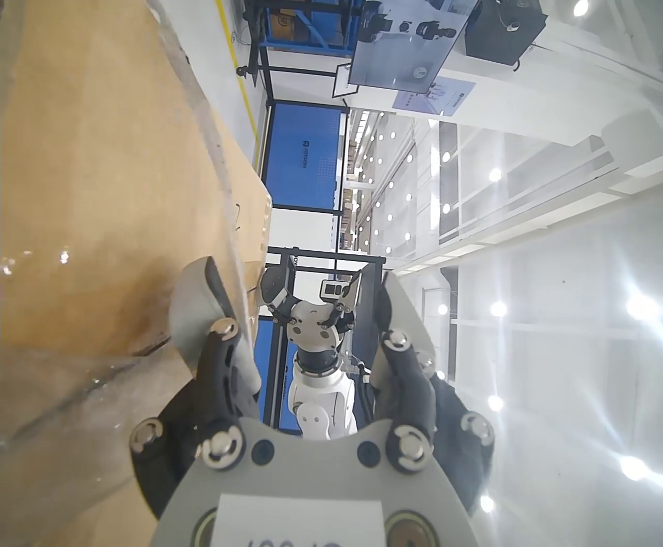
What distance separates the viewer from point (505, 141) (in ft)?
13.394

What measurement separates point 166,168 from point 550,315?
17.809 ft

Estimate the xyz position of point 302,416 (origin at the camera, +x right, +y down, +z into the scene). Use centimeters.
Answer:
(-2.1, 20.6, 36.7)

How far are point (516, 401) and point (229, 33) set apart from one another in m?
6.098

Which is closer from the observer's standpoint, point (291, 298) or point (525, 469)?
point (291, 298)

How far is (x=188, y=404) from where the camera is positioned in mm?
74

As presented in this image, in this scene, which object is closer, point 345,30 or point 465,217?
point 345,30

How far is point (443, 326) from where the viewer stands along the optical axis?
211.50 inches

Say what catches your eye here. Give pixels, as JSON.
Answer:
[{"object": "box", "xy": [104, 171]}]

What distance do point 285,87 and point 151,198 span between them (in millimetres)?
3948

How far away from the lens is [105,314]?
7.6 cm

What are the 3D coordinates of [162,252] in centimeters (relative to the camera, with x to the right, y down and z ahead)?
(-6.4, -1.1, 10.2)

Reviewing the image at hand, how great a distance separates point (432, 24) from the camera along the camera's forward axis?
180.3 cm

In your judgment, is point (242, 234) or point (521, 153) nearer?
point (242, 234)

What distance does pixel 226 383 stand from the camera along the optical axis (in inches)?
2.92

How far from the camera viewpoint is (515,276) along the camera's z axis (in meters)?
4.373

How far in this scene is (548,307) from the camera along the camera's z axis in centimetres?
389.2

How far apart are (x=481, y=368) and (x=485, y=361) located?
14.6 cm
